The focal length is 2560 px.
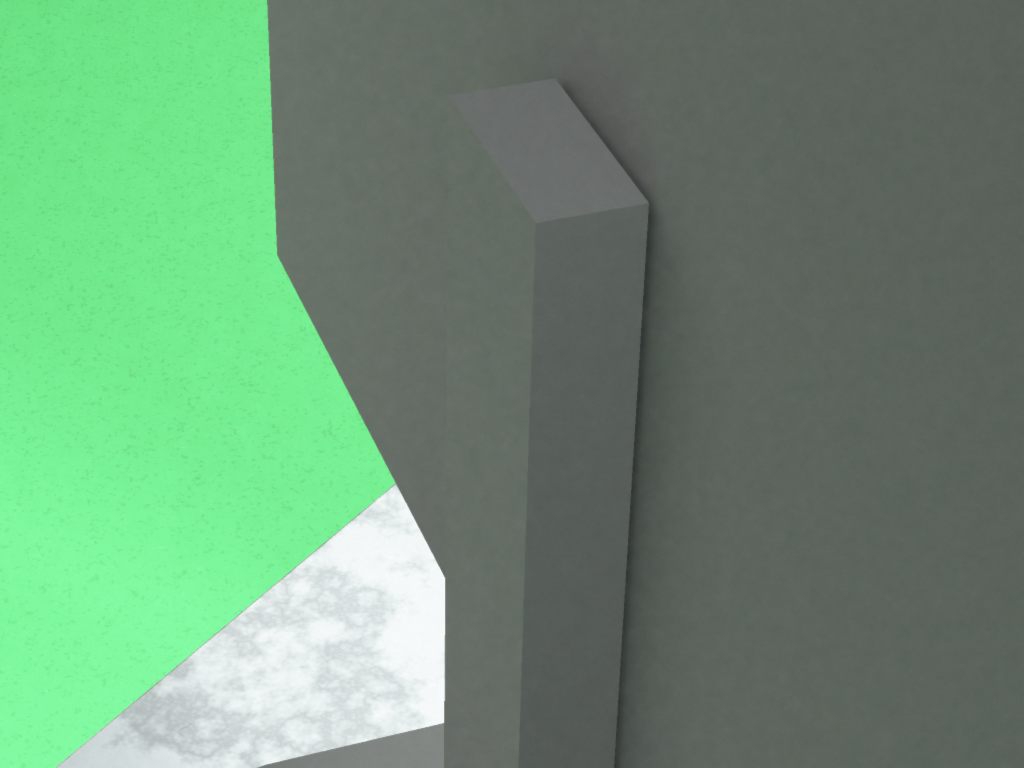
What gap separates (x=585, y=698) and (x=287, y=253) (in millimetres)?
307

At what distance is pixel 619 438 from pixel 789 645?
3.04 inches

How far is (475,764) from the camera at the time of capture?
65.1cm

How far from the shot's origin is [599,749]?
0.619m

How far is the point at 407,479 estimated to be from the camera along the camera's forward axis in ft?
2.535

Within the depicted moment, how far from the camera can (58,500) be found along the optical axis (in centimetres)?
190.8

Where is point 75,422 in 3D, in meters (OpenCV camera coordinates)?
(-0.339, 0.030, 1.986)

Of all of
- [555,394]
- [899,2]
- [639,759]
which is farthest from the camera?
[639,759]

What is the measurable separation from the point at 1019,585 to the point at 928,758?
0.187ft

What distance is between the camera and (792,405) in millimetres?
481

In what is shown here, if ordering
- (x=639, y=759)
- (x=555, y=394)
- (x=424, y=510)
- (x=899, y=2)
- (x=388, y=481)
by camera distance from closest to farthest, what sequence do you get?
(x=899, y=2), (x=555, y=394), (x=639, y=759), (x=424, y=510), (x=388, y=481)

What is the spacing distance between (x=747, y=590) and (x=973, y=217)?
14.2 cm

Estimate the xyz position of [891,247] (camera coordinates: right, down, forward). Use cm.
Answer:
(6.3, -2.3, 42.8)

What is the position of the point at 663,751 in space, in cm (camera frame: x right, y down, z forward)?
(3.5, 8.5, 59.1)

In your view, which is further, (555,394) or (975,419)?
(555,394)

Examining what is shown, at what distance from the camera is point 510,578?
0.588 metres

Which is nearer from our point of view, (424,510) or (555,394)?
(555,394)

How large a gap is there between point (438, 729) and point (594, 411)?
0.256m

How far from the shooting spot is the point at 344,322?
0.813 metres

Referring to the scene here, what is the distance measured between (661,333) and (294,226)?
33.4cm

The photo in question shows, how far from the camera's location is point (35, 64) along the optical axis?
2443mm

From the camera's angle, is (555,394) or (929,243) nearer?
(929,243)

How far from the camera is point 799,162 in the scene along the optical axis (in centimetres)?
45.7
